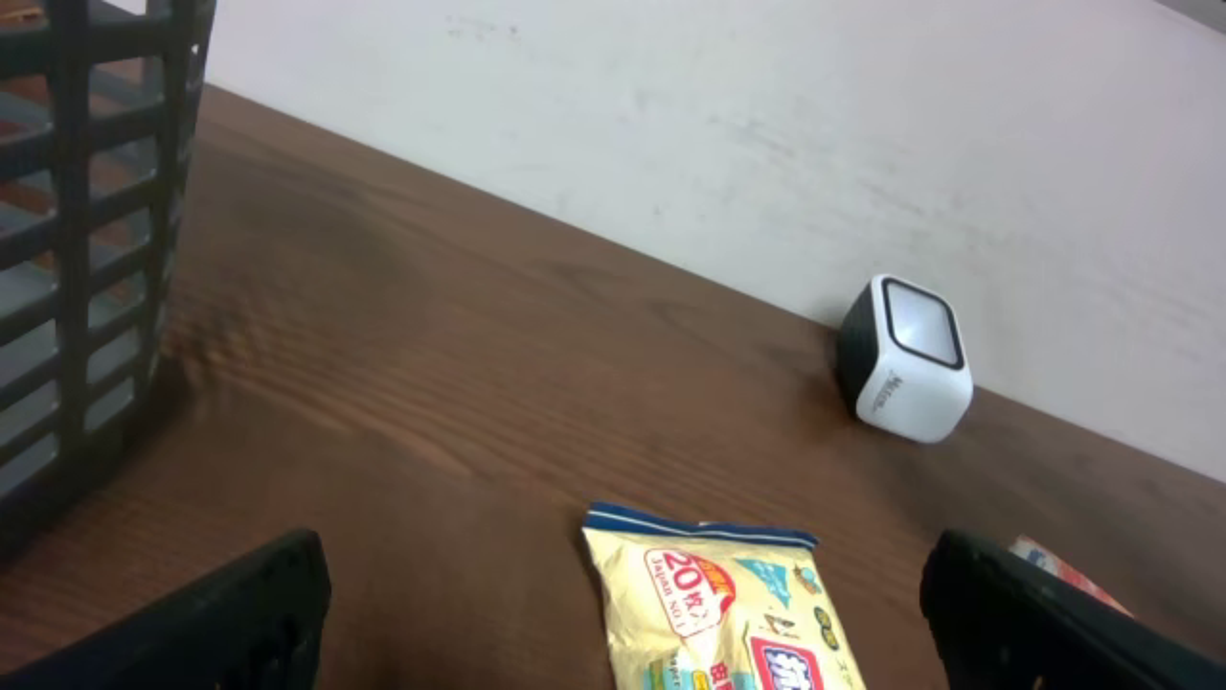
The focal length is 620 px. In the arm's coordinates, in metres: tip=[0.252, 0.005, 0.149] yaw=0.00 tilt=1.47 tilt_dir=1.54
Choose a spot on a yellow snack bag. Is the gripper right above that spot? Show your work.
Yellow snack bag: pixel (721, 621)
Going straight down, the gripper lands: below the image
Error right in the image ≈ 0.095 m
Error up in the image ≈ 0.092 m
Image right, in the arm's axes = (cos(yaw), sin(yaw)) = (cos(0.00), sin(0.00)) = (1.000, 0.000)
Image up, in the arm's axes = (-sin(yaw), cos(yaw)) = (0.000, 1.000)
Move = error right × image right + error up × image up = 0.095 × (1.000, 0.000) + 0.092 × (0.000, 1.000) = (0.095, 0.092) m
Target = tip + move = (0.252, 0.005) + (0.095, 0.092) = (0.347, 0.097) m
Length of the move = √(0.095² + 0.092²) = 0.132 m
Lined up (within 0.02 m)? 0.132 ≥ 0.02, so no
